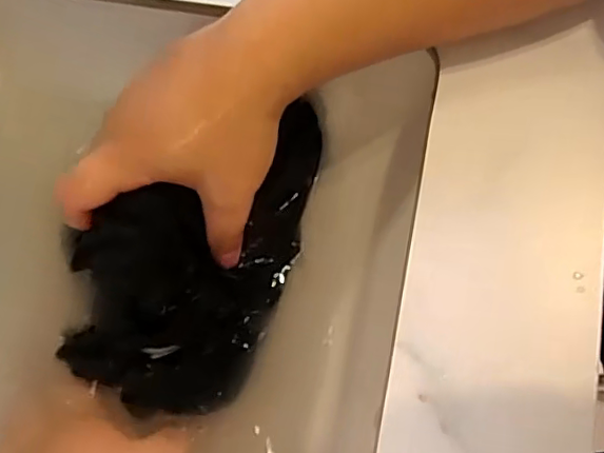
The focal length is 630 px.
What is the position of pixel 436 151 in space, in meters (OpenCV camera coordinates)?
(0.068, -0.038, 0.316)

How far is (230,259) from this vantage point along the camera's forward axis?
363 millimetres

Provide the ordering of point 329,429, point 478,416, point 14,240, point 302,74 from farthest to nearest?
point 14,240 → point 329,429 → point 302,74 → point 478,416

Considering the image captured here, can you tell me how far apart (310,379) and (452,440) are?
0.120 meters

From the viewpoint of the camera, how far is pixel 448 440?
27.2 centimetres

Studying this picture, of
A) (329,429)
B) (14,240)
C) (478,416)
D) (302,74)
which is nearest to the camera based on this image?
(478,416)

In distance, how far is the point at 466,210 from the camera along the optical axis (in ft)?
1.010

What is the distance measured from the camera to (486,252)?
30.0cm

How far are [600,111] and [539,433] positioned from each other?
0.163 meters

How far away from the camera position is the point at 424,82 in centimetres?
34.4

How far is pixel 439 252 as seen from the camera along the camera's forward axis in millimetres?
300

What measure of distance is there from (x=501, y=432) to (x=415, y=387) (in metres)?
0.041

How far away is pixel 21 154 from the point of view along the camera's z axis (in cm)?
44.1

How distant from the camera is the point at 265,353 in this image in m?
0.391

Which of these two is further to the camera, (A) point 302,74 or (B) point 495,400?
(A) point 302,74

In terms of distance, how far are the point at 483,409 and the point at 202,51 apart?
0.703 feet

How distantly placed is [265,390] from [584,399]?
0.614 feet

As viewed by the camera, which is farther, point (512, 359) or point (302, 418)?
point (302, 418)

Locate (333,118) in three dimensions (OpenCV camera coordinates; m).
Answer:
(0.020, -0.067, 0.393)

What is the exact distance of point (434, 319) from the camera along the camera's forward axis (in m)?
0.290

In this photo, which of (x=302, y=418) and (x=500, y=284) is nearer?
(x=500, y=284)

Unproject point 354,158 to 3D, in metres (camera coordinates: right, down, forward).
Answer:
(0.033, -0.042, 0.387)
